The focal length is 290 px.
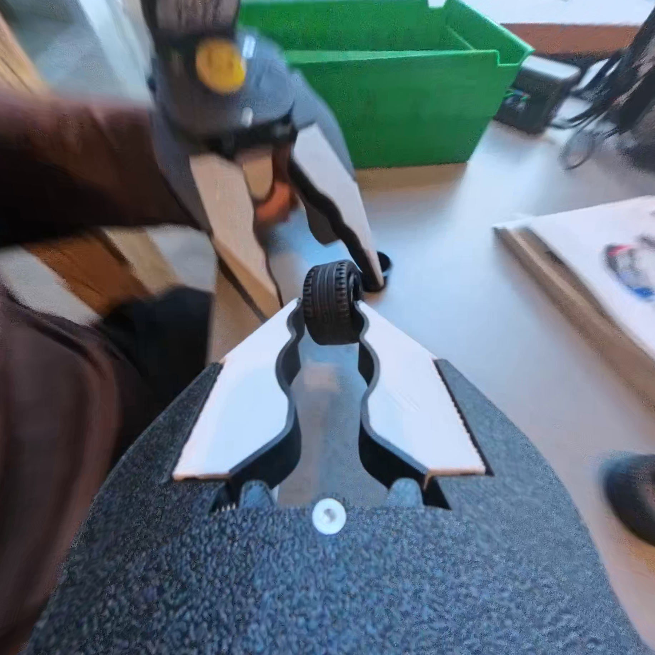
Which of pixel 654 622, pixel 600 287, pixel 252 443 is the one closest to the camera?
pixel 252 443

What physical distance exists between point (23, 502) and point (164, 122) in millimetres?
223

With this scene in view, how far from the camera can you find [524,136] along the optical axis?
1.264ft

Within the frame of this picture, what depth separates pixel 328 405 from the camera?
191mm

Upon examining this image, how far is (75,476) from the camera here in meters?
0.19

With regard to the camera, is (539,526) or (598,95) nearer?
(539,526)

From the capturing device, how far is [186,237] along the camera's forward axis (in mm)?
1311

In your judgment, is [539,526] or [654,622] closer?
[539,526]

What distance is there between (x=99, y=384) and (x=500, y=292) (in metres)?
0.34

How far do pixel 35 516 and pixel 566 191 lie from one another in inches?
20.75

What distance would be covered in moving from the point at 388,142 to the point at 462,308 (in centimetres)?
20.8

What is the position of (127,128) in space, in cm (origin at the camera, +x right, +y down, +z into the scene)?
(-15.8, -15.7, 23.3)

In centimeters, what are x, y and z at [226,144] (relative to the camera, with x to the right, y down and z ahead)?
(-5.5, -9.9, 16.0)

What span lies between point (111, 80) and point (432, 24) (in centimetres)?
301.0

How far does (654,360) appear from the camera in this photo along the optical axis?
17.6 centimetres

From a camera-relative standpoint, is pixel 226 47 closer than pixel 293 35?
Yes

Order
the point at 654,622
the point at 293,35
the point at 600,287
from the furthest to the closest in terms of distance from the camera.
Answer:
the point at 293,35 > the point at 600,287 > the point at 654,622

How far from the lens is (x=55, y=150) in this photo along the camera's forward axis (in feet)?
0.77

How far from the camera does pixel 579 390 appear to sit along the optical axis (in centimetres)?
19.2

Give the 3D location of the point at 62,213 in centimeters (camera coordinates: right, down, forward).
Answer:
(-23.8, -10.2, 26.4)

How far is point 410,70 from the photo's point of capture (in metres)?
0.26

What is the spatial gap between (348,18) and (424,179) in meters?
0.24

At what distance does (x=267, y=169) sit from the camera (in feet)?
0.63
